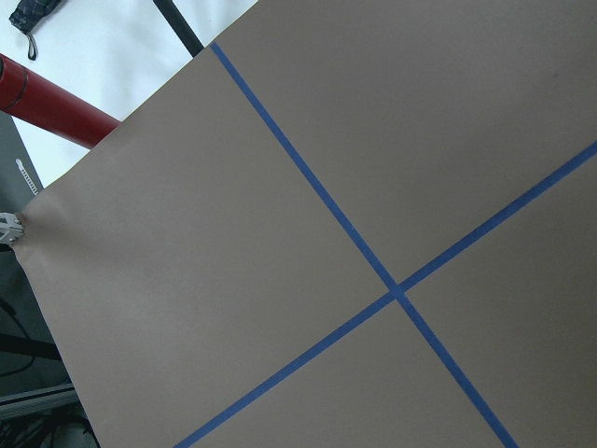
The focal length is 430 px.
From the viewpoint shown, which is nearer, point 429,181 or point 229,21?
point 429,181

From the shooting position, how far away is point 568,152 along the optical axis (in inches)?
16.44

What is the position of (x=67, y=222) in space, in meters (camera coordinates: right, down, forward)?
(-0.318, -0.006, 0.595)

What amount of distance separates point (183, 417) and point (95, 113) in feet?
1.461

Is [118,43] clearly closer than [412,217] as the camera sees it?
No

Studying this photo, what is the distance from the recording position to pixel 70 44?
2.461ft

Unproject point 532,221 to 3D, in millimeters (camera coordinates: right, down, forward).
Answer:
(224, -5, 417)

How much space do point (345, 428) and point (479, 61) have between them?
0.406 meters

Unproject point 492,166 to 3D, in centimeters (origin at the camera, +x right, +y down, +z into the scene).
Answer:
(19.4, -6.0, 43.7)

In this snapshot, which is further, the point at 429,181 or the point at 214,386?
the point at 214,386

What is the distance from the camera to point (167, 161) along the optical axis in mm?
561

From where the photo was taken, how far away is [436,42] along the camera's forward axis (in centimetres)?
47.7

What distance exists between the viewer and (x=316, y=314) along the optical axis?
46.7 cm

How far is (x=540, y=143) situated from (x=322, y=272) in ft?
0.834

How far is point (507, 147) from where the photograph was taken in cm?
43.6

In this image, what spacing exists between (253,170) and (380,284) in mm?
201

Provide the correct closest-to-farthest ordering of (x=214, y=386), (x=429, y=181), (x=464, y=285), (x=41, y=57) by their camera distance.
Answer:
1. (x=464, y=285)
2. (x=429, y=181)
3. (x=214, y=386)
4. (x=41, y=57)

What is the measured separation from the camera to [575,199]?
40.9cm

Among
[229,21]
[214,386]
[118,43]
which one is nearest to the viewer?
[214,386]

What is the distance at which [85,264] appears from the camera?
574 millimetres

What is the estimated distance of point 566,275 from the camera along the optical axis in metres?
0.400

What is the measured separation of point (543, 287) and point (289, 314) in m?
0.252

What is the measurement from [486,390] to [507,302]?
0.277 feet
